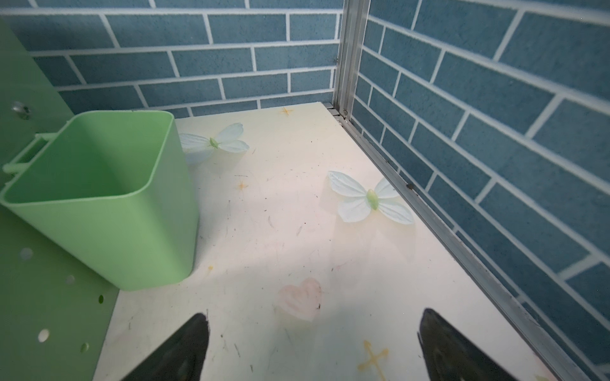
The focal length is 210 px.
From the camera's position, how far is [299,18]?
0.364 meters

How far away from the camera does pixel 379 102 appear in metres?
0.386

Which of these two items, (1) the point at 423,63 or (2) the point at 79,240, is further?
(1) the point at 423,63

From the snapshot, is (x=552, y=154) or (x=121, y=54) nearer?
(x=552, y=154)

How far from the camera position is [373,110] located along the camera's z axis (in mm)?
409

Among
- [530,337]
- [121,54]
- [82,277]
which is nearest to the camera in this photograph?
[82,277]

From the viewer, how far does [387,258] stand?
21.6 cm

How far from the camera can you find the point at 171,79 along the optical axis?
353mm

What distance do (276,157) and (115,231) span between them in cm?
21.4

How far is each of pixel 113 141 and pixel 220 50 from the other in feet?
0.856

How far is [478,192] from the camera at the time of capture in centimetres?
25.3

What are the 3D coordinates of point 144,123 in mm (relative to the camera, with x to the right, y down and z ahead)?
(-130, -56, 169)

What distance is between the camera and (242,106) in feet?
1.374

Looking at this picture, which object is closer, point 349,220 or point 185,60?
point 349,220

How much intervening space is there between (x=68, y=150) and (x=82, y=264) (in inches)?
2.84

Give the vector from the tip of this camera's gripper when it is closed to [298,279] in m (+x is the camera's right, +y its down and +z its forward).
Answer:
(-0.009, 0.018, 0.102)

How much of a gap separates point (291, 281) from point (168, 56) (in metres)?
0.371

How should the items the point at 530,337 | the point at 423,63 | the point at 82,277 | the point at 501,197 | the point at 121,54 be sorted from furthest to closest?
the point at 121,54 > the point at 423,63 > the point at 501,197 > the point at 530,337 > the point at 82,277

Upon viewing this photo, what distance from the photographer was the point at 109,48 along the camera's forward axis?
0.306 metres

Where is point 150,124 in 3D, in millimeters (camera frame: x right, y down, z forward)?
(-126, -55, 170)

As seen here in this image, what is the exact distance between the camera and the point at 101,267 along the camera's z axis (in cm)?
14.3

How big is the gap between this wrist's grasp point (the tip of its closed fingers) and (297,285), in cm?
10.0

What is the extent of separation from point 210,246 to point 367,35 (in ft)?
1.335

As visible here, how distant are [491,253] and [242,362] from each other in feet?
0.940

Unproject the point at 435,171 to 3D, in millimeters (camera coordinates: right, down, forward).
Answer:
(178, -37, 305)

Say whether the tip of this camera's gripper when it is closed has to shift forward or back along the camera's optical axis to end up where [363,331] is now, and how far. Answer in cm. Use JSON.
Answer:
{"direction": "forward", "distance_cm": 7.6}

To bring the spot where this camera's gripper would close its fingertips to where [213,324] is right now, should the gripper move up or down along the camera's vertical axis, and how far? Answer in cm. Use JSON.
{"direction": "down", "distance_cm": 4.1}
